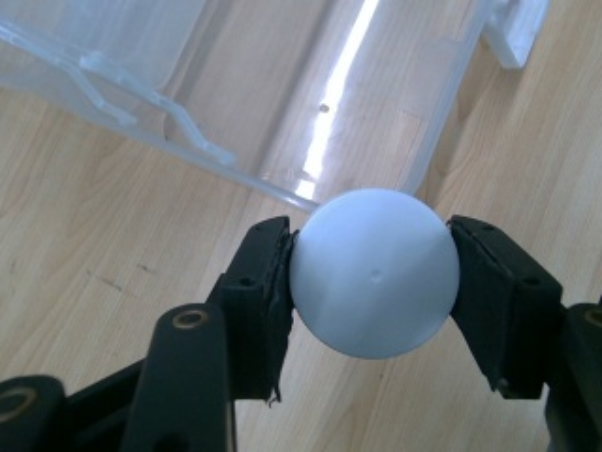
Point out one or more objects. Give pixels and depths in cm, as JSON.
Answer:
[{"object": "white ball", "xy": [373, 274], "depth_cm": 8.7}]

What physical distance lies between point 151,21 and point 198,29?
0.124ft

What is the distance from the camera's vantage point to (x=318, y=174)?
11.44 inches

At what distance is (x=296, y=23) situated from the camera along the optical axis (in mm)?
303

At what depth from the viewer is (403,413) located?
269mm

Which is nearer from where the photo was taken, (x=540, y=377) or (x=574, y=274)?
(x=540, y=377)

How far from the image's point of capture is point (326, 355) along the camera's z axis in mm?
278

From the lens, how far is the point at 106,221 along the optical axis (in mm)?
306

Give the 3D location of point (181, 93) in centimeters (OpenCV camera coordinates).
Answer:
(-8.8, -9.8, 30.8)

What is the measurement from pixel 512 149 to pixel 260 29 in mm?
203

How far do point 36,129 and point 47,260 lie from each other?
0.329 feet

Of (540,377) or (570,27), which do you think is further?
(570,27)

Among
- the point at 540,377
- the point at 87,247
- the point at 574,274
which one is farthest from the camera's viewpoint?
the point at 87,247

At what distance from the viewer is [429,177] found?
0.280 m

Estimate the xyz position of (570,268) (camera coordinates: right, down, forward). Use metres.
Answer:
(0.183, 0.029, 0.264)

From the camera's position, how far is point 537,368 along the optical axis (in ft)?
0.236

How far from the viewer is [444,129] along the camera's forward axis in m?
0.282

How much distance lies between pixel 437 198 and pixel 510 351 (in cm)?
21.9
